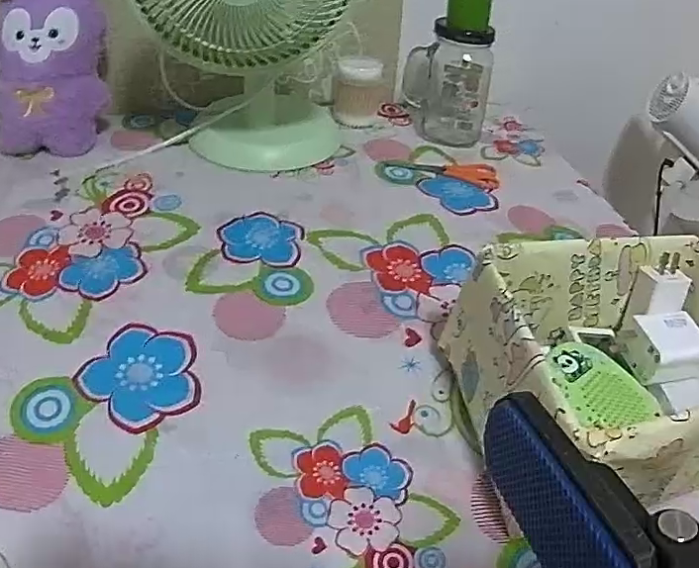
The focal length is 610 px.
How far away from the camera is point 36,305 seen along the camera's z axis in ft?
1.375

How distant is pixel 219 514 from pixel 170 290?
7.77 inches

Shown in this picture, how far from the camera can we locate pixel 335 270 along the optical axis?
497 mm

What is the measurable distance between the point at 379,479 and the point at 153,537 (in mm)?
132

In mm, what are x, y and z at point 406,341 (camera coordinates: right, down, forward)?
(42, 42, 442)

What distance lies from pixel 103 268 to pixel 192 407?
0.165 m

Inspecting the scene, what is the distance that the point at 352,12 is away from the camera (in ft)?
2.343

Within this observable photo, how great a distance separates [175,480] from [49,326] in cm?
16.4

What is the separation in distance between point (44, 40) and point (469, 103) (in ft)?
1.566

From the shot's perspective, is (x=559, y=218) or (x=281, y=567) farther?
(x=559, y=218)

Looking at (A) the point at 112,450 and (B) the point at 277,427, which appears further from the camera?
(B) the point at 277,427

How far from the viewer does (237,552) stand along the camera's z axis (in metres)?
0.298

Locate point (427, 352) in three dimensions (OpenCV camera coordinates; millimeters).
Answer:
(56, 50, 435)

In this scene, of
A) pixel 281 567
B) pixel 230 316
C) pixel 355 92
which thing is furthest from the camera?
pixel 355 92

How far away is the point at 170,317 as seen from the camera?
0.432m

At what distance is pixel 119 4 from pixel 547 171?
0.538 m

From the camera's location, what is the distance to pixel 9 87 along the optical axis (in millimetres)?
550

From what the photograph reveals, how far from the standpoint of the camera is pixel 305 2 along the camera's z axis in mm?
480

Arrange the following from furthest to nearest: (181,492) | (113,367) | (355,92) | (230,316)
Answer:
(355,92), (230,316), (113,367), (181,492)

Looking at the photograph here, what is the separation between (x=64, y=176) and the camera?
22.40 inches

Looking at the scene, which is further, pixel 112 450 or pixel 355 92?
pixel 355 92

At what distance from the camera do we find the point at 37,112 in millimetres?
562

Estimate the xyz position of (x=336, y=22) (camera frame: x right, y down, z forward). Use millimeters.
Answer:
(-6, -236, 517)
